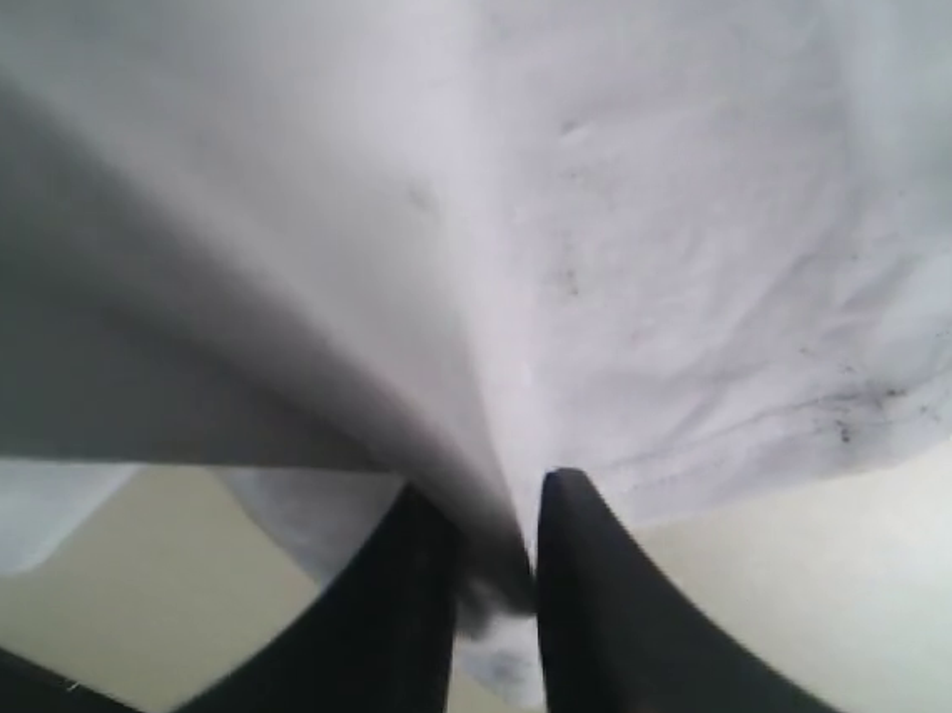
The side of the gripper that the T-shirt at (665, 202) is on is the right.
The axial distance from the jaws to the T-shirt at (665, 202) is 2.4 centimetres.
The gripper's vertical error to the T-shirt at (665, 202), expressed in its own frame, is 4.2 centimetres up.
